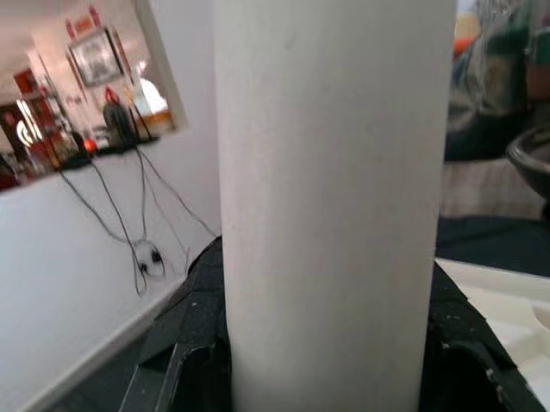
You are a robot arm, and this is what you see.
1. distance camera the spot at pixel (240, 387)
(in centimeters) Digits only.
6.2
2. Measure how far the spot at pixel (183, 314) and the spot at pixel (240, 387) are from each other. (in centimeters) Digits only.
1.7
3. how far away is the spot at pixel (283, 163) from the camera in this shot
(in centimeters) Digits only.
5.3
